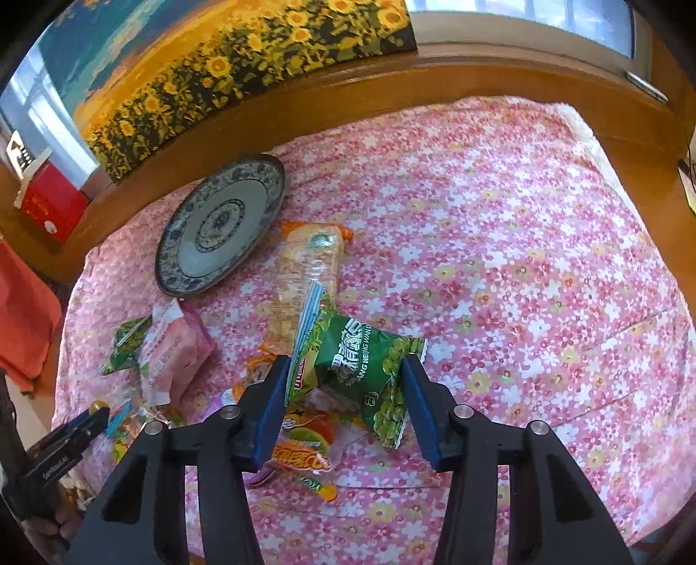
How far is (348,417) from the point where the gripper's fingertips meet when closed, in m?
0.030

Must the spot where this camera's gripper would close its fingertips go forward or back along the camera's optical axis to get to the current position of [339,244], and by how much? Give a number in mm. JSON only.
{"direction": "forward", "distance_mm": 41}

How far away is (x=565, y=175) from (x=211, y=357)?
1.087ft

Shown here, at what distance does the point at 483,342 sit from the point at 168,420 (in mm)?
216

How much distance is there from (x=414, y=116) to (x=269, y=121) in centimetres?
15.1

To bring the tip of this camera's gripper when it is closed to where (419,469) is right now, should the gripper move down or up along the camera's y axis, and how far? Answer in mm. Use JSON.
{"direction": "down", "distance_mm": 50}

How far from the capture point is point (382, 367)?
0.110m

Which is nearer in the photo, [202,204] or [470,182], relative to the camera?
[470,182]

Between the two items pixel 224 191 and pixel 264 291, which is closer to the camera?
pixel 264 291

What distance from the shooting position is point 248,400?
3.26 inches

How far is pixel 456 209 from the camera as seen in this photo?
0.180 m

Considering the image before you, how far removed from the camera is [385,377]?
0.109 meters

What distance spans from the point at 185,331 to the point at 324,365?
0.101 meters

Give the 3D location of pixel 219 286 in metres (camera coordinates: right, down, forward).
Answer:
(-0.108, -0.004, 0.205)

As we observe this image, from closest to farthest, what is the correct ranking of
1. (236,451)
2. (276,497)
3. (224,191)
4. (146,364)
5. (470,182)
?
(236,451)
(276,497)
(146,364)
(470,182)
(224,191)

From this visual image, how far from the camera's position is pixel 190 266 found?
0.234 m

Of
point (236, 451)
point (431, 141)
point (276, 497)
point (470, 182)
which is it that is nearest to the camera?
point (236, 451)

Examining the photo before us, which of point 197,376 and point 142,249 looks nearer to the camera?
point 197,376

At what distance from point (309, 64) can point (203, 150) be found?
0.519 ft

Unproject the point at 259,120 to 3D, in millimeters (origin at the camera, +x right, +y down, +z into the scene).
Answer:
(-95, -184, 233)

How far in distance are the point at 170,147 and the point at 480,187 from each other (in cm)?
35.7

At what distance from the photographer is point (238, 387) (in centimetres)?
14.5

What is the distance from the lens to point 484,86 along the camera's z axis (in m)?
0.193

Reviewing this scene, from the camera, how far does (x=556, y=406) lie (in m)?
0.101

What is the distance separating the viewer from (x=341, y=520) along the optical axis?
9.5 cm

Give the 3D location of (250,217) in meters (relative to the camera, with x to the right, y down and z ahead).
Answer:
(-0.091, -0.070, 0.232)

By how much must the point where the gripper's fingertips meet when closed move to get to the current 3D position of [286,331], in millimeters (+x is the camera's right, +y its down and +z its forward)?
(-37, -13, 20)
